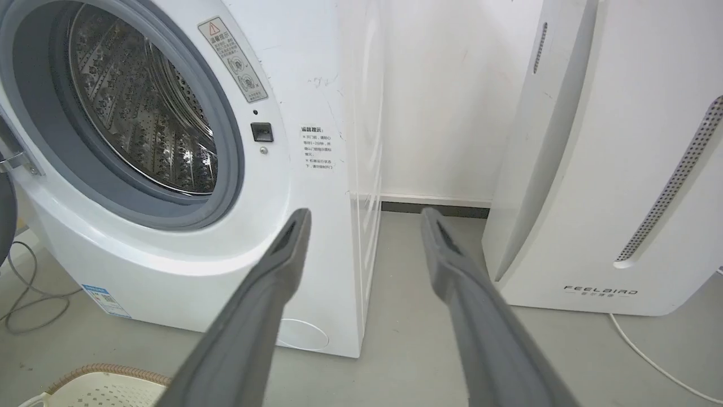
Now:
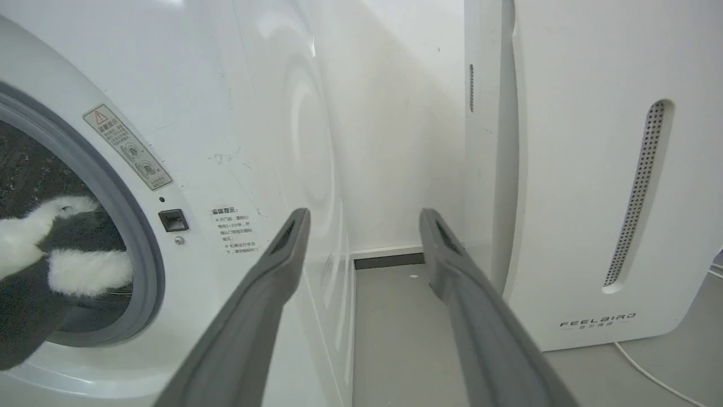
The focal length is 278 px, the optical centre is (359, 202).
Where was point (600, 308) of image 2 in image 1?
[606, 280]
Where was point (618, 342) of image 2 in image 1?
[613, 314]
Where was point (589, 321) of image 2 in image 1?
[592, 289]
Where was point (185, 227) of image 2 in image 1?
[271, 140]
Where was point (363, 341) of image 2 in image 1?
[381, 271]
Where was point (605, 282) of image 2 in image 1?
[618, 258]
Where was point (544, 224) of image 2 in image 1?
[577, 194]
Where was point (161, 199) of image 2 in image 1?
[255, 111]
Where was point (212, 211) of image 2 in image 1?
[302, 128]
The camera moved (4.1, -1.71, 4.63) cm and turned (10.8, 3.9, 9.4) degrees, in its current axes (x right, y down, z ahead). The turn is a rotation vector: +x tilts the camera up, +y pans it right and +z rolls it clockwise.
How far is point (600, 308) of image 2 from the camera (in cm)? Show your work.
Match in image 1: (606, 280)
Lens distortion: too large to triangulate
Depth by eye ~ 49.3 cm
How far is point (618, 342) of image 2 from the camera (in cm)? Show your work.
Match in image 1: (613, 314)
Lens distortion: too large to triangulate
Depth by eye ~ 55.8 cm
